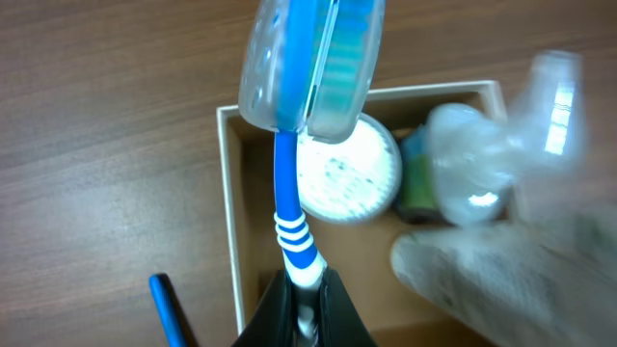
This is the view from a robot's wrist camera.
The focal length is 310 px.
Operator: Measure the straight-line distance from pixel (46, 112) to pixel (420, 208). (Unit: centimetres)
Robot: 35.2
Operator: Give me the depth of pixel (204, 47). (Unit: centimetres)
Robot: 31.5
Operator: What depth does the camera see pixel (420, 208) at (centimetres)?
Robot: 22.3
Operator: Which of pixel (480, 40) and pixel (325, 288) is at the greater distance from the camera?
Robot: pixel (480, 40)
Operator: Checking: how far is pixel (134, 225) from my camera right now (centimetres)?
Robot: 28.6
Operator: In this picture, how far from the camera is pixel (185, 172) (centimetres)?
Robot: 29.5
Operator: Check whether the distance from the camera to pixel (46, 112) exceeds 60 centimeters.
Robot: Nope.
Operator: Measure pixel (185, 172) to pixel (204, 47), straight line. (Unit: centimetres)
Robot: 12.8
